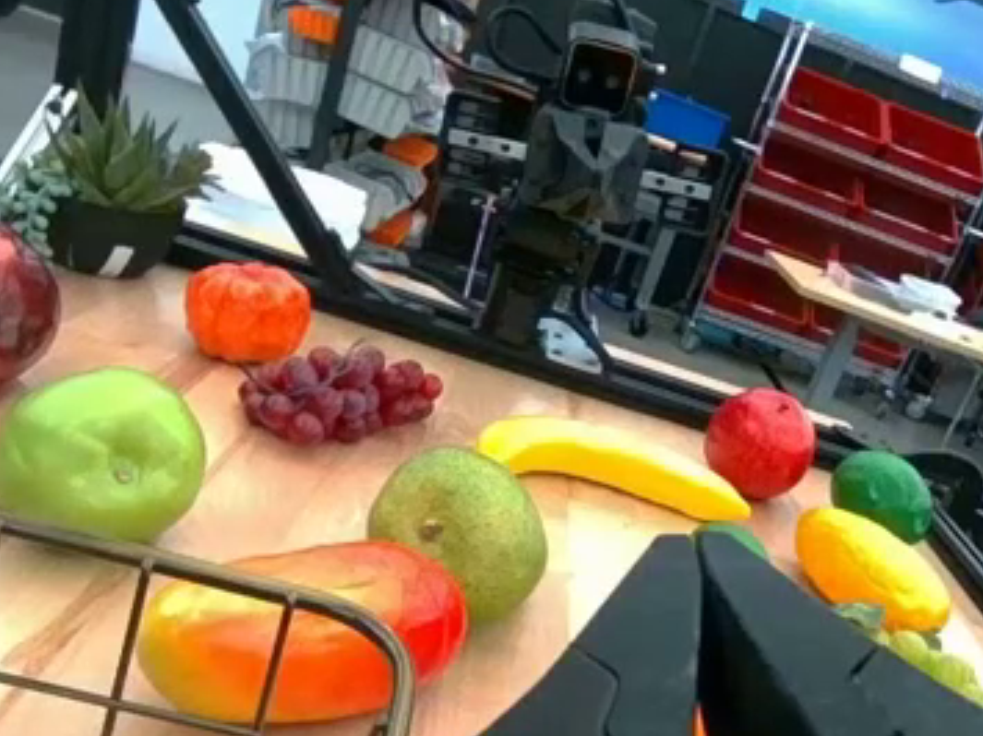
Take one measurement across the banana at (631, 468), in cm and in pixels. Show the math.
Real span: about 17.5 cm
Edge pixels: (486, 431), (740, 496)
Apparent span = sqrt((740 - 486)^2 + (496 - 431)^2) = 262 px
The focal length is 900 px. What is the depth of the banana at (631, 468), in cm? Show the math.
Distance = focal length * real span / apparent span = 900 * 17.5 / 262 = 60.1 cm
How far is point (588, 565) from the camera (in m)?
0.49
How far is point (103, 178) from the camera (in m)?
0.60
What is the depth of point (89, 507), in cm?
33.5
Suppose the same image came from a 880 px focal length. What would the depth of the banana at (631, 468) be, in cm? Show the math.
Distance = focal length * real span / apparent span = 880 * 17.5 / 262 = 58.8 cm
